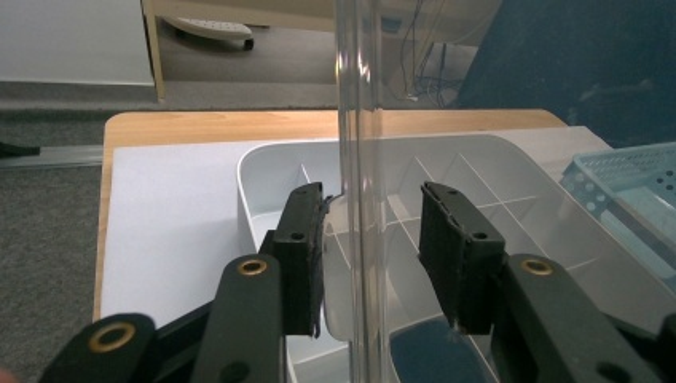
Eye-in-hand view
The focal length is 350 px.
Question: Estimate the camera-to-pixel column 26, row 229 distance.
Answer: Its depth is about 35.9 inches.

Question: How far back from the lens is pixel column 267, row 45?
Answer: That's 73.4 inches.

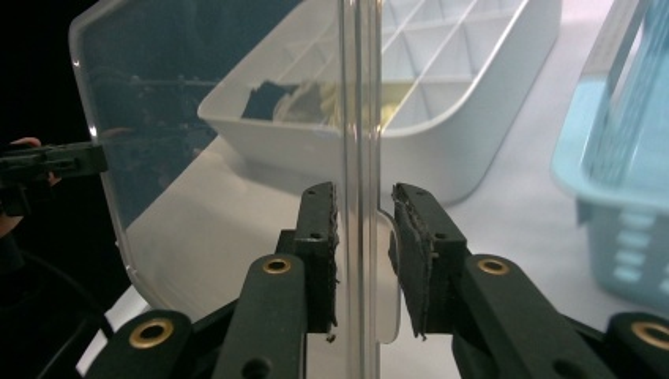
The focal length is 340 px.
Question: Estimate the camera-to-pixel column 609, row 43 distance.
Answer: Its depth is about 6.1 inches.

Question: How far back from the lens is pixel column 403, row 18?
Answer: That's 15.7 inches.

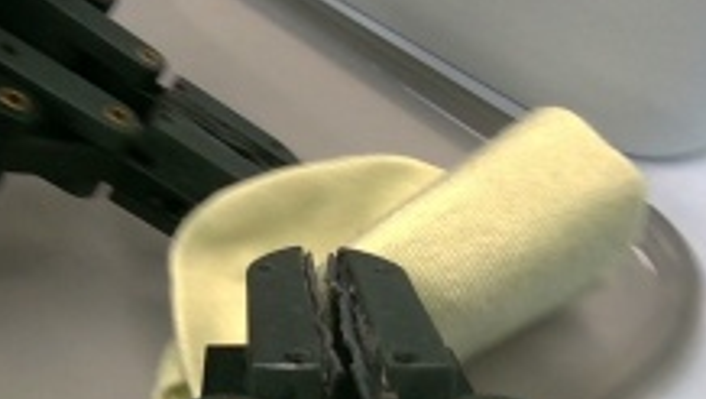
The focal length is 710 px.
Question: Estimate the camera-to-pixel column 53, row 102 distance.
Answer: Its depth is about 5.2 inches.

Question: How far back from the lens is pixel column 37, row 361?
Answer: That's 6.6 inches.

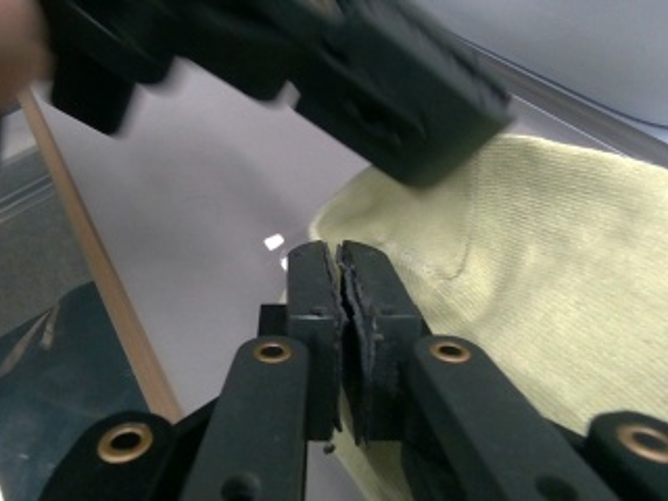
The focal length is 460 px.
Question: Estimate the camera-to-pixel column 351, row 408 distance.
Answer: Its depth is about 3.2 inches.

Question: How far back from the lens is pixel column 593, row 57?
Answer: That's 6.3 inches.

